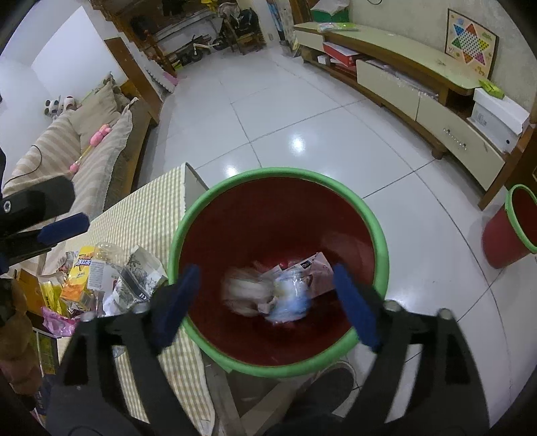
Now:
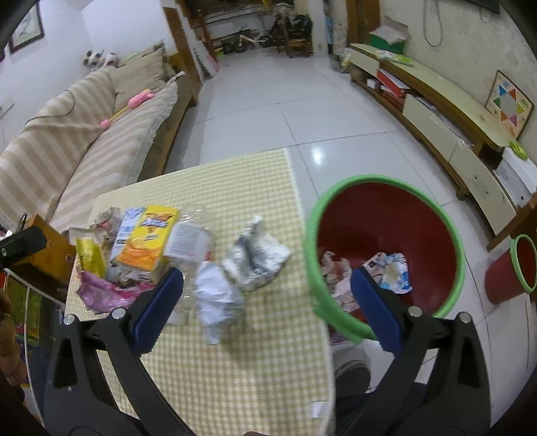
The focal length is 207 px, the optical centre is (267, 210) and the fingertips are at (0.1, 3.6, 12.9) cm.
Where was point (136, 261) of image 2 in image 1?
[70, 295]
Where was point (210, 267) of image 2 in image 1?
[108, 295]
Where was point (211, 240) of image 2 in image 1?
[116, 270]
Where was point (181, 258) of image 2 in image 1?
[95, 289]
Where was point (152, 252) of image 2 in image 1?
[80, 287]
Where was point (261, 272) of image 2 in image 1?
[143, 297]
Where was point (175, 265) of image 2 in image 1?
[94, 295]
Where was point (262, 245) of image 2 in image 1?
[147, 271]
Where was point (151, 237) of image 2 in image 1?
[80, 274]
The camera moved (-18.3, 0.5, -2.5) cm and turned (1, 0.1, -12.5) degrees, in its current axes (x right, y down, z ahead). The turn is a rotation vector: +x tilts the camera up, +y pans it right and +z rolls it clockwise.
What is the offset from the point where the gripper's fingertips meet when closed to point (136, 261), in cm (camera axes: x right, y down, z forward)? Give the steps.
In image 1: (70, 295)
Lens distortion: too large to triangulate
Depth by eye ≈ 22.2 cm
Right of the camera ≈ -16.9 cm
Down from the camera ≈ 6.6 cm
From the fingertips = (right, down, depth) - fingertips = (-16.9, 6.6, 22.2) - (0.1, 3.6, 12.9) = (-17.0, 3.0, 9.3) cm
Between the fingers? no
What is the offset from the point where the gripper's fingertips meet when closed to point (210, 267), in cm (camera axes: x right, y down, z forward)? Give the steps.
In image 1: (108, 295)
Lens distortion: too large to triangulate
Depth by eye ≈ 23.6 cm
Right of the camera ≈ -6.8 cm
Down from the camera ≈ 7.0 cm
From the fingertips = (right, down, depth) - fingertips = (-6.8, 7.0, 23.6) - (0.1, 3.6, 12.9) = (-6.9, 3.4, 10.7) cm
Between the fingers? no
